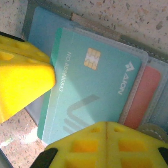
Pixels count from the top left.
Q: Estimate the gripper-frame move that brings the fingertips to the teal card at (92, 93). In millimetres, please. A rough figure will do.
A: 9 mm to the left / 18 mm up / 11 mm forward
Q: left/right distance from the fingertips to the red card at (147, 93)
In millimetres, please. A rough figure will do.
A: 20 mm to the right
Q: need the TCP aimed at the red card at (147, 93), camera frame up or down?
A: up
